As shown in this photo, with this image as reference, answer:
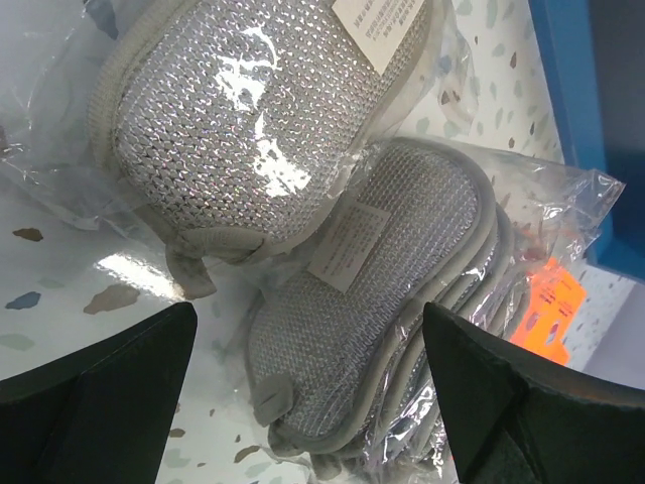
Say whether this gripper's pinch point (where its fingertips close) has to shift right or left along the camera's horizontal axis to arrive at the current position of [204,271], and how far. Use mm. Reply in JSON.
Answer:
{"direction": "left", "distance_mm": 39}

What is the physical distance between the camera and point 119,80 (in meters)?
0.106

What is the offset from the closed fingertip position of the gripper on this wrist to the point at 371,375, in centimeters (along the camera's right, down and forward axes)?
(2.5, 2.8, 0.9)

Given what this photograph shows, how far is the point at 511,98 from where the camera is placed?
306mm

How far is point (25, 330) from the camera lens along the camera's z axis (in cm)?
15.7

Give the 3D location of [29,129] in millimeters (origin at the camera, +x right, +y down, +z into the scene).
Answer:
(-105, -41, 137)

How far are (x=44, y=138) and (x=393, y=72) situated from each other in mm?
130

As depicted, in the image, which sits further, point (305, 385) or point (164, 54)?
point (305, 385)

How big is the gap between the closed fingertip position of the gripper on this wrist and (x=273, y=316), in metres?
0.049

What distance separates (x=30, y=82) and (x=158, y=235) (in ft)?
0.228

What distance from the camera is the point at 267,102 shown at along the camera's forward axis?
0.124 m

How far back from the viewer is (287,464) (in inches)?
11.41

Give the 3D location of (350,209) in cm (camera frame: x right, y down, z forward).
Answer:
(1.0, -1.7, 18.3)

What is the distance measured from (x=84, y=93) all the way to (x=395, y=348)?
15.2cm

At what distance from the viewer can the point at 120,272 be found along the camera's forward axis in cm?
17.2

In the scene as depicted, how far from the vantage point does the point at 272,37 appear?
11.8 cm

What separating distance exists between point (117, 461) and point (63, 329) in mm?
98

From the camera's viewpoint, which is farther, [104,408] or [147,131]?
[147,131]

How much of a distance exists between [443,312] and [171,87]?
0.108 meters

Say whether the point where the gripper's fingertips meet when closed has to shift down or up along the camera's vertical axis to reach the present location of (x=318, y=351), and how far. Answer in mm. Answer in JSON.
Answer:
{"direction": "down", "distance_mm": 21}

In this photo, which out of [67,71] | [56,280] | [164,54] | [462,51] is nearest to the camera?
[164,54]

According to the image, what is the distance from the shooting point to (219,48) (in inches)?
4.42

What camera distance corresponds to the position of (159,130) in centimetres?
11.2

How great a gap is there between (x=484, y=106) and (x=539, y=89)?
79 millimetres

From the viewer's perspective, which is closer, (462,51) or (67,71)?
(67,71)

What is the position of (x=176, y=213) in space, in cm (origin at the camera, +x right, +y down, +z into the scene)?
(-4.8, -1.0, 12.4)

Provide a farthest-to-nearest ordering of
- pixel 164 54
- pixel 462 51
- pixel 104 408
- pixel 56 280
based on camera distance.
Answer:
pixel 462 51 > pixel 56 280 > pixel 164 54 > pixel 104 408
